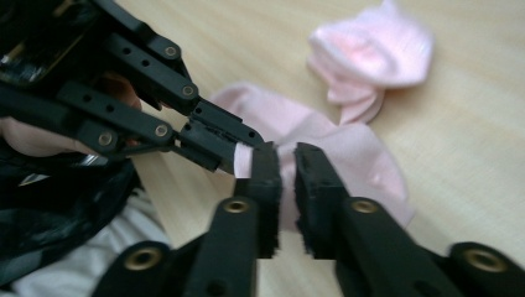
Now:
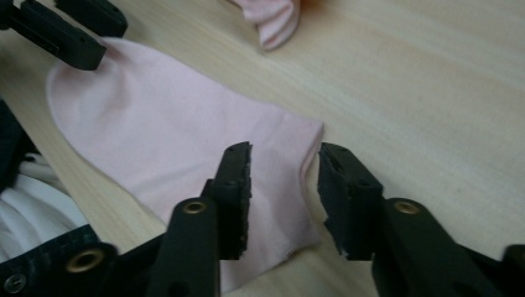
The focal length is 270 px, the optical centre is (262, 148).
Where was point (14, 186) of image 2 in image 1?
[121, 214]
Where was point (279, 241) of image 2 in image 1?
out of view
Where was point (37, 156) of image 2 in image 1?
[141, 192]
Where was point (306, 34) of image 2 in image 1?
[388, 119]
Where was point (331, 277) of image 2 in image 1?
out of view
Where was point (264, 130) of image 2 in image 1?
hidden
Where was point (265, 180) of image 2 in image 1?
hidden
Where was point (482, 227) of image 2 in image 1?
out of view
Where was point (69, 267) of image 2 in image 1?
on the gripper
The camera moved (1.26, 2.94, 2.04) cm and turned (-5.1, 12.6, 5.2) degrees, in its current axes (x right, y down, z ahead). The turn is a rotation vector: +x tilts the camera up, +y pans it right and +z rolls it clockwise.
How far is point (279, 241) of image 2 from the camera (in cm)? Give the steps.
Same point in image 1: out of view, so can't triangulate
Depth: about 12.4 cm
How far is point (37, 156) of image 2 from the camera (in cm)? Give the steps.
Same point in image 1: (141, 192)
Lens distortion: small
With the camera's turn undone = (141, 192) rotated by (5.1, -12.6, -5.2) degrees = (67, 187)
Parallax in y = 187 - 156 = 31 px
Pixels from centre = 187 - 148 = 39 px
Depth = (focal length * move down - pixels from centre * move ahead) / parallax = (270 * 2.94 - 39 * 2.04) / 31 = (793.8 - 79.56) / 31 = 714.24 / 31 = 23.0 cm
